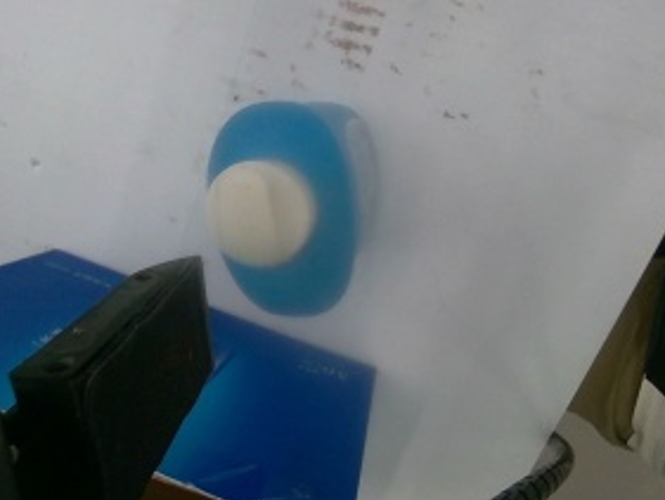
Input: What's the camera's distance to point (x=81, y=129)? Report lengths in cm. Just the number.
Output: 36.1
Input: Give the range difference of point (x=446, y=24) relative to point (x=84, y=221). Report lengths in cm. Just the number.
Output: -6.6
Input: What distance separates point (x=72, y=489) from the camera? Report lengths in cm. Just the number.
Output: 6.8
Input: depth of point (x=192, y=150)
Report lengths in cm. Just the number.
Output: 35.4
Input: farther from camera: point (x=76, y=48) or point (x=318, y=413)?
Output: point (x=76, y=48)
